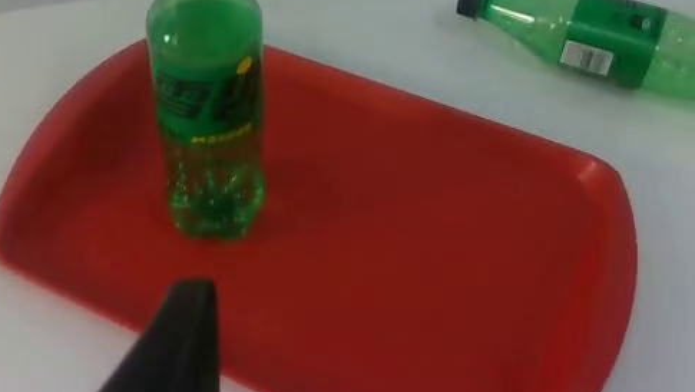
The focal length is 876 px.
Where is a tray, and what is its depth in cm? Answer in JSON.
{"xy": [424, 224], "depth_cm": 56.7}
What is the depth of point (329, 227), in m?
0.567
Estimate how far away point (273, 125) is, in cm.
63.2
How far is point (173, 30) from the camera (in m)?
0.446
